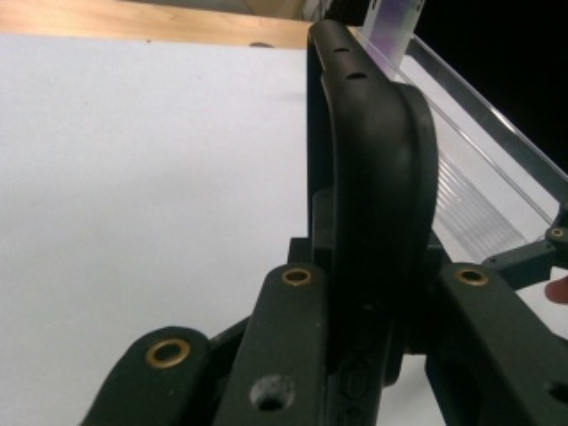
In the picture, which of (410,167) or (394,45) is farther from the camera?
(394,45)

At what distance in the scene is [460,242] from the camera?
0.335 metres

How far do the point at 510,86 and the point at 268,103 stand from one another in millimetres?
438

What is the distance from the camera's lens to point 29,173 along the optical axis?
0.233m

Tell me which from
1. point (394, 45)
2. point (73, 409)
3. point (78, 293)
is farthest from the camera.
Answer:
point (394, 45)

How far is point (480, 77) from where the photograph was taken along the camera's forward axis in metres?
0.604

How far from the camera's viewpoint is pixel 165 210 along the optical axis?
0.818 ft

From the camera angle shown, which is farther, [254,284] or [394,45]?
[394,45]

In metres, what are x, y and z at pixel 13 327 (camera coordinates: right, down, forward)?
(-0.120, 0.051, 0.182)

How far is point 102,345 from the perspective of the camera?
0.620 ft

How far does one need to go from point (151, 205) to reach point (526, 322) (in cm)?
22.6

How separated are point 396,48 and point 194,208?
0.288 m

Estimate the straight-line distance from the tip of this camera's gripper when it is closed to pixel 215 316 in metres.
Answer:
0.133

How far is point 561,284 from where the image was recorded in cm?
17.9

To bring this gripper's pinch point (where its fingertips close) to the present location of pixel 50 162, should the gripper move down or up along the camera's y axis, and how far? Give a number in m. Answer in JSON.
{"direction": "up", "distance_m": 0.032}

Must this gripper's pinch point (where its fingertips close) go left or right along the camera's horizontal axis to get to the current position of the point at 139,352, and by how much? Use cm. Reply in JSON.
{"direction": "left", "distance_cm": 4.2}

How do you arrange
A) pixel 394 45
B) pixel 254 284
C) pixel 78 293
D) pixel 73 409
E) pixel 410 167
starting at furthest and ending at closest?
pixel 394 45, pixel 254 284, pixel 78 293, pixel 73 409, pixel 410 167

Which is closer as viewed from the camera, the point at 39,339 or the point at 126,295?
the point at 39,339

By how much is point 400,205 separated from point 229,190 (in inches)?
8.75

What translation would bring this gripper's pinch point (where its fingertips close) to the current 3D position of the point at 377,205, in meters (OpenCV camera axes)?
(-0.004, -0.003, -0.046)

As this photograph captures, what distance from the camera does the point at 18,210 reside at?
21.7 cm

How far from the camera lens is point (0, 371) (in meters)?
0.171

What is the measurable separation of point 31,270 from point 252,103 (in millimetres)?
221

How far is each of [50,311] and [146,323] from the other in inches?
1.68

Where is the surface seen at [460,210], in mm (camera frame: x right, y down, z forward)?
(174, -3, 365)

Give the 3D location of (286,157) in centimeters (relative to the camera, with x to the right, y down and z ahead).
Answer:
(0.3, -4.7, 32.3)

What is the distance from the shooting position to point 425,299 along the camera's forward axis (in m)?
0.078
